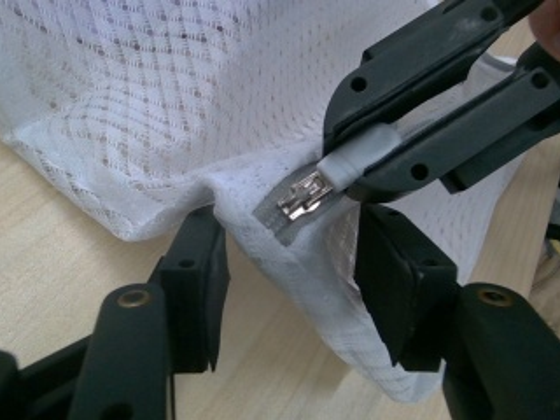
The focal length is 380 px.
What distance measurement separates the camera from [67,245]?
117mm

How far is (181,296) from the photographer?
0.07 m

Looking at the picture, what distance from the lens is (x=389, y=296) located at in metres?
0.08

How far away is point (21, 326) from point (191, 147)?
0.08 metres

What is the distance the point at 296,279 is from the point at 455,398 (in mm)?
42

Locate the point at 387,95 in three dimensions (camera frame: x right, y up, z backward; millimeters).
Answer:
(22, 24, -80)

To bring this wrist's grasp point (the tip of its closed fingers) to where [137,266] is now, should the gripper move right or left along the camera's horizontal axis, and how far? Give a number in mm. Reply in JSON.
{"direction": "left", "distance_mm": 50}

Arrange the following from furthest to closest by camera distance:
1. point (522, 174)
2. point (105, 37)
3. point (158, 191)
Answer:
point (522, 174), point (105, 37), point (158, 191)

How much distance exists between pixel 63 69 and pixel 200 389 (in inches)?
4.66

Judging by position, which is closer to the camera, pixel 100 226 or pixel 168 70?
pixel 100 226

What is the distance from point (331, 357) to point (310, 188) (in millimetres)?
87

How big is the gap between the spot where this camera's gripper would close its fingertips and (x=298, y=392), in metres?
0.06

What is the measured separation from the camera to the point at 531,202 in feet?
0.83

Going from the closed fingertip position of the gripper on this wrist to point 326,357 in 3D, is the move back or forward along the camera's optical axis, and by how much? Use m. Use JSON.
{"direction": "forward", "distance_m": 0.033}

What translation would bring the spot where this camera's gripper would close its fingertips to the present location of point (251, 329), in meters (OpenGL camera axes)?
(-0.013, -0.036, -0.022)

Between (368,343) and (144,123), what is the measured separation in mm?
104

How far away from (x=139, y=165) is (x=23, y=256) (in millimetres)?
45

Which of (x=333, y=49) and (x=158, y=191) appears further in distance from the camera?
(x=333, y=49)

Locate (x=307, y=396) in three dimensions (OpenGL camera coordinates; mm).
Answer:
(10, -68, -138)

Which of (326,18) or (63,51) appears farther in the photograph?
(326,18)

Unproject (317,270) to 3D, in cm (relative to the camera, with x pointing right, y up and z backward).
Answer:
(1.0, -1.6, -9.9)

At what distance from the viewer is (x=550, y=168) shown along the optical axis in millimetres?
281

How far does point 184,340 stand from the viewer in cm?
6.9

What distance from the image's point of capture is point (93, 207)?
119mm

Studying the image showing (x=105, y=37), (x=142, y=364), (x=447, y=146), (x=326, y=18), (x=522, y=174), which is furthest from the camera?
(x=522, y=174)

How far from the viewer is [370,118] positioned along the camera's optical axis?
0.270ft

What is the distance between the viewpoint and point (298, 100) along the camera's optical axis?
0.18m
